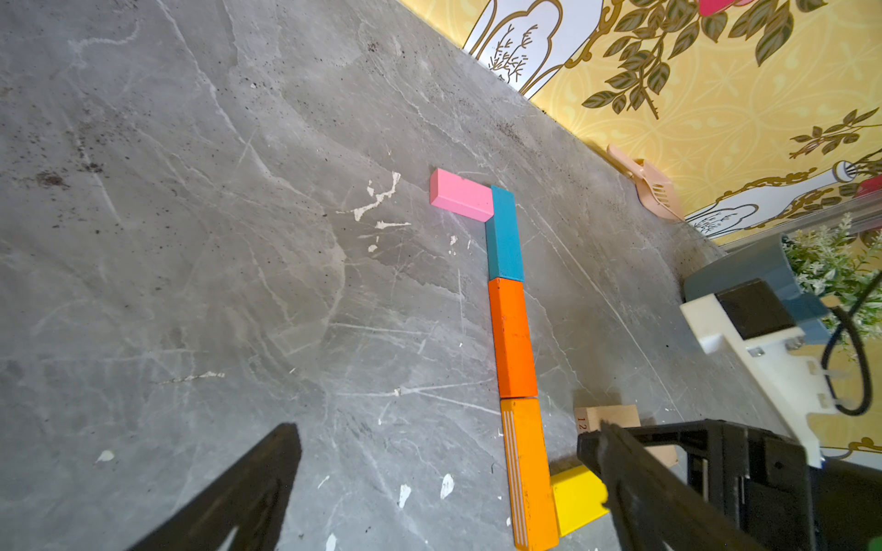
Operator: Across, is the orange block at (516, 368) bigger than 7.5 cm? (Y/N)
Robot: N
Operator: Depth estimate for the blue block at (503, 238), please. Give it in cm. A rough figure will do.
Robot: 28 cm or so.
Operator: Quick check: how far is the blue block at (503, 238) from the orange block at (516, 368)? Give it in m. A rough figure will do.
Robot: Estimated: 0.11 m.
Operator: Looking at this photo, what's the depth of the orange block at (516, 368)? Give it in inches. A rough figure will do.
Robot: The orange block at (516, 368) sits about 9 in away.
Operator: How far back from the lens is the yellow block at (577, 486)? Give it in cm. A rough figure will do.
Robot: The yellow block at (577, 486) sits about 23 cm away.
